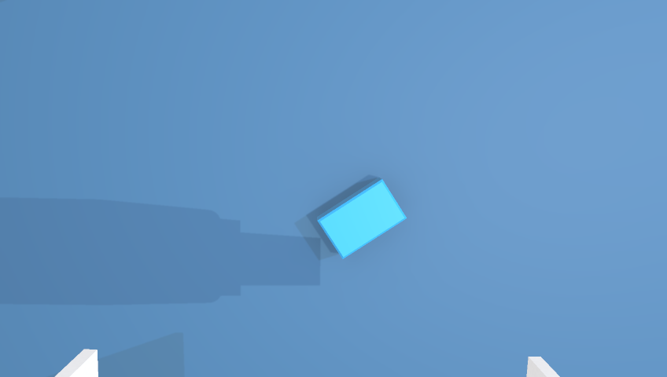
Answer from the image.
How far is the spot at pixel (x=432, y=104) from me, looking through this camera? 22.4 cm
Can you estimate how far the spot at pixel (x=447, y=318) is from the block at (x=361, y=217)? 7.1 cm
Tell me if the spot at pixel (x=172, y=119) is nearer to the camera than 40 cm. (Y/N) Y
How far into the scene is the block at (x=361, y=217), counting from the camera? 21.6 cm
distance from camera to the spot at pixel (x=163, y=4)? 21.4 cm
Compute the depth of the spot at pixel (x=365, y=305) in camera coordinates. 23.3 cm
Say whether the spot at pixel (x=447, y=318) is located less than 10 cm from the camera that shot this. (Y/N) N
Depth to the spot at pixel (x=204, y=195), please. 22.4 cm
